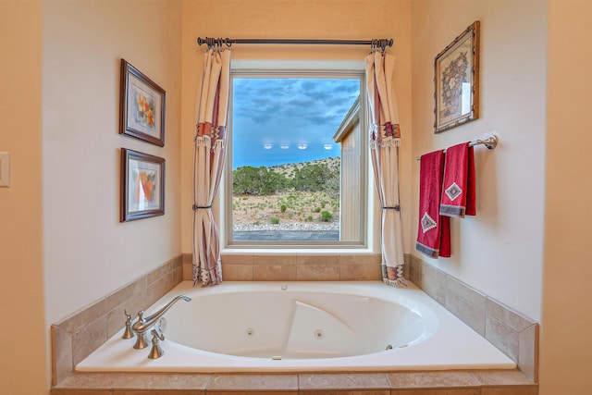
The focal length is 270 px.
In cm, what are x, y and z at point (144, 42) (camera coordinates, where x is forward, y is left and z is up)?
(158, 88, 91)

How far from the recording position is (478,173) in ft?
4.35

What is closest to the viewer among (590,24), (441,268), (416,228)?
(590,24)

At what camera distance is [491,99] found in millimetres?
1251

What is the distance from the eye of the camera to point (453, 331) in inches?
53.7

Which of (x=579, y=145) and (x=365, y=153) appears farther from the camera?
(x=365, y=153)

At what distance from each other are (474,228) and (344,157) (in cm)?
125

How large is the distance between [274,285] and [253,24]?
1982mm

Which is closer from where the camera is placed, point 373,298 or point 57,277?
point 57,277

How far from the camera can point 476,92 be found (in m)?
1.33

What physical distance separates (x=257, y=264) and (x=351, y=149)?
1.28 metres

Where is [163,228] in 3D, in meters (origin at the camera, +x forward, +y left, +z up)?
(1.81, 0.89, -0.21)

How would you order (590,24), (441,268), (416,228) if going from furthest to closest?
(416,228)
(441,268)
(590,24)

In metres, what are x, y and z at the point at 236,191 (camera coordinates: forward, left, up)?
(2.37, 0.52, 0.06)

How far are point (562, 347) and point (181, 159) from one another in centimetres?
234

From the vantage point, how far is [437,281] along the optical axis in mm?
1707

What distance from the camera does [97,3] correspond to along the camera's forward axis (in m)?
1.21

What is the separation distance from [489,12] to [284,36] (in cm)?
133

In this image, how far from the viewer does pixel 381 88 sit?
1959 mm

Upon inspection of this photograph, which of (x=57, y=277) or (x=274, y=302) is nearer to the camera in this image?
(x=57, y=277)

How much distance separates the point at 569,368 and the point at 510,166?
80 centimetres

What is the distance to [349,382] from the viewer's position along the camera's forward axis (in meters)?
1.04

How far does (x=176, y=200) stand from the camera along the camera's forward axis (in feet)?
6.62
